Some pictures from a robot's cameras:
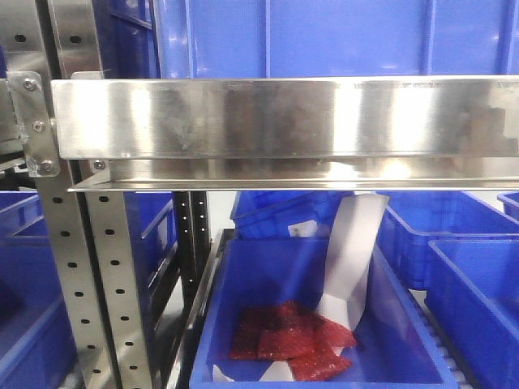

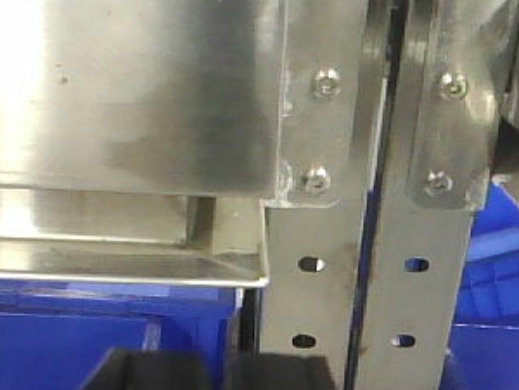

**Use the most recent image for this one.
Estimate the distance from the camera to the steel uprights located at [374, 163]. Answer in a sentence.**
By my estimate, the steel uprights located at [374, 163] are 41.4 cm from the camera.

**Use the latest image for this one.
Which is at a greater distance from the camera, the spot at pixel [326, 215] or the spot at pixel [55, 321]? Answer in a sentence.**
Measured from the camera, the farther of the spot at pixel [326, 215] and the spot at pixel [55, 321] is the spot at pixel [55, 321].

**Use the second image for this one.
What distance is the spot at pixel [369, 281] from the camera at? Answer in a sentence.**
The distance between the lens and the spot at pixel [369, 281] is 44.1 cm.

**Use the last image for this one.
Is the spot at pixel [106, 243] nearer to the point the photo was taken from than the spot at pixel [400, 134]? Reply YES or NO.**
YES.

